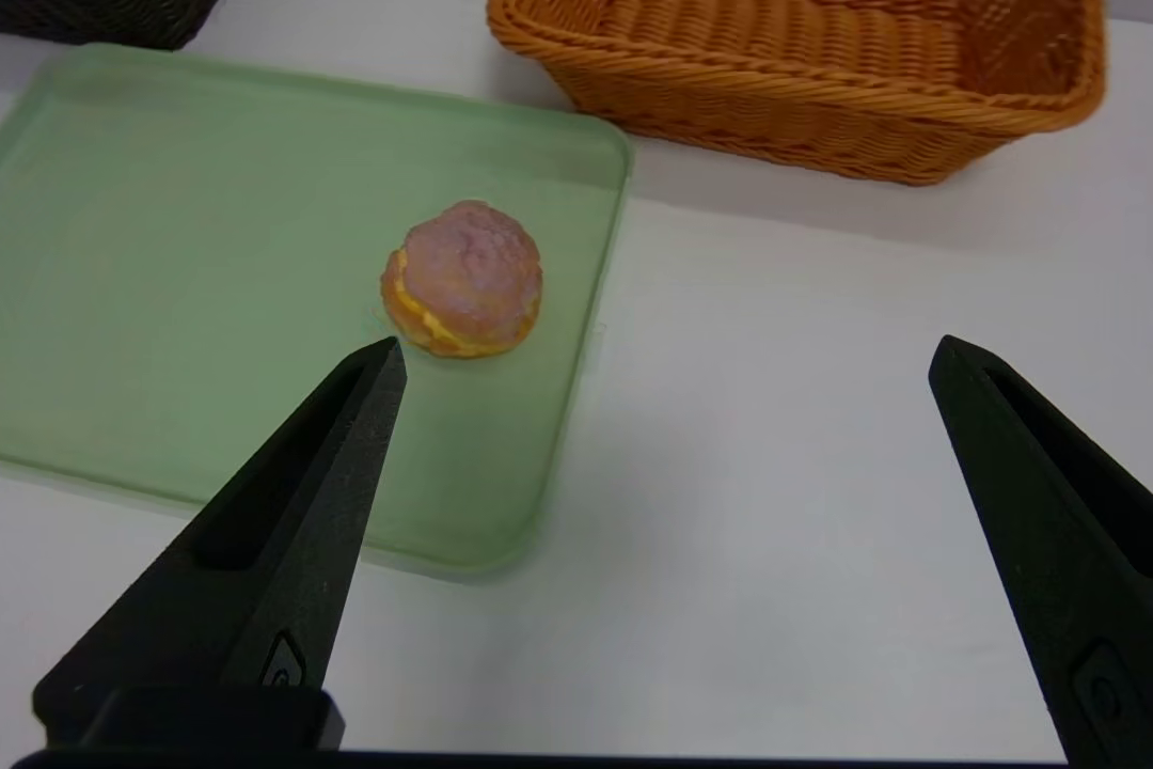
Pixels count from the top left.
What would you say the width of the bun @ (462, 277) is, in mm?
Roughly 79 mm
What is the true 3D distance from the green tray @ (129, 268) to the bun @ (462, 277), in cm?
Roughly 21.1 cm
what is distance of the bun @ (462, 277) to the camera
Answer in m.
Roughly 0.319 m
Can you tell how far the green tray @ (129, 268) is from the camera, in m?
Roughly 0.383 m
